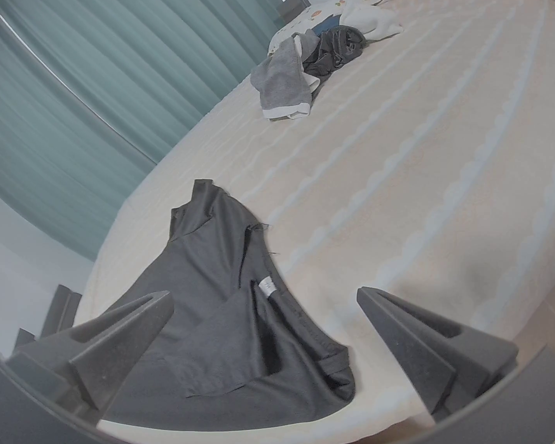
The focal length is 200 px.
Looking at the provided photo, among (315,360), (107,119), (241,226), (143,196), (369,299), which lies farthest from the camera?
(107,119)

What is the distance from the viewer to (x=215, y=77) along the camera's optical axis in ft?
4.121

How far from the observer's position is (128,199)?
1.322m

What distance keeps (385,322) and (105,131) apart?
197.0 centimetres

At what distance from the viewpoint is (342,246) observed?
0.628ft

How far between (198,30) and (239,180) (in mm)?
1507

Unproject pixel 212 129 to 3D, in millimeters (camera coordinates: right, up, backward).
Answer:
(-277, 389, -769)

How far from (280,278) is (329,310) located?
0.205 feet

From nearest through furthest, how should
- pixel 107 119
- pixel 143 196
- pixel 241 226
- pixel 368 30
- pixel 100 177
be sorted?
pixel 241 226 → pixel 368 30 → pixel 143 196 → pixel 107 119 → pixel 100 177

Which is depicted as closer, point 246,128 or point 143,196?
point 246,128

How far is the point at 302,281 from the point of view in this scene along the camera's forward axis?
19.9 centimetres

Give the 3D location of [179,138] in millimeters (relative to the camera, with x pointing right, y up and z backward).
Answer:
(-811, 679, -1457)

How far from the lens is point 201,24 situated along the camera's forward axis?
963 millimetres

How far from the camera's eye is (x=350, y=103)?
0.972ft

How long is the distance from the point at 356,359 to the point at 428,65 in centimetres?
40.5

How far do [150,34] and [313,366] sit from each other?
1.843 m

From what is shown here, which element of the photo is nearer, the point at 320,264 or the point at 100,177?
the point at 320,264

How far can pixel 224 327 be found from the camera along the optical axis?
20.1cm

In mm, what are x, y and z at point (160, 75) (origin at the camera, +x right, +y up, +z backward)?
(-863, 1069, -1100)

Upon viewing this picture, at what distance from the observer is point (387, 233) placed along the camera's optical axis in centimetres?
17.0

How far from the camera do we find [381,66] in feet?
0.966

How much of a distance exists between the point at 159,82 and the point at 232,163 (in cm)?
137.2

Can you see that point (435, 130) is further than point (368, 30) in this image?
No
